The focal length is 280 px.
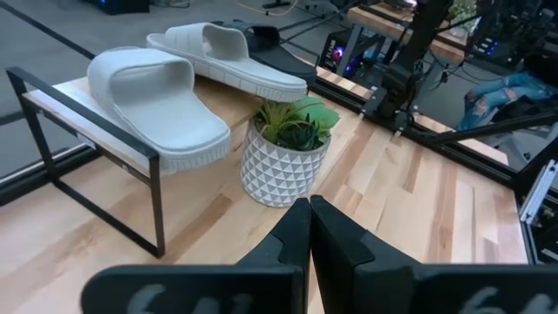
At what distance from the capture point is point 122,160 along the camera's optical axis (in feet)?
0.94

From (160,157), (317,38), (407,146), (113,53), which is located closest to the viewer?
(160,157)

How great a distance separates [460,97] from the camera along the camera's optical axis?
2926 millimetres

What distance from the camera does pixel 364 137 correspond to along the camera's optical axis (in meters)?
0.71

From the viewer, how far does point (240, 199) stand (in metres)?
0.47

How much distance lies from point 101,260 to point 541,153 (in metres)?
0.88

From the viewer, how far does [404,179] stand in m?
0.62

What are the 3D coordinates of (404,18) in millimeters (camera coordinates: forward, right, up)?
(1886, 828, 949)

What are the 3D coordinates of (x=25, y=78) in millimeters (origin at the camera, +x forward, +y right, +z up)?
(303, -278, 88)

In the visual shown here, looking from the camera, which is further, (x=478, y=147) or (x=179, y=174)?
(x=478, y=147)

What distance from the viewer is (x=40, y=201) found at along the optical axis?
1.257 ft

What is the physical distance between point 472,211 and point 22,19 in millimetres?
3395

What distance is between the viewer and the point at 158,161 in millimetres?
264

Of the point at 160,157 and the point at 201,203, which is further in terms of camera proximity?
the point at 201,203

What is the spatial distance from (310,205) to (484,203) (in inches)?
27.16

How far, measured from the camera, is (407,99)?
0.71 m

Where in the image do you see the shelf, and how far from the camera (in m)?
(102,133), 0.287 m

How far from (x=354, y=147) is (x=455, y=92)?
2.96 meters
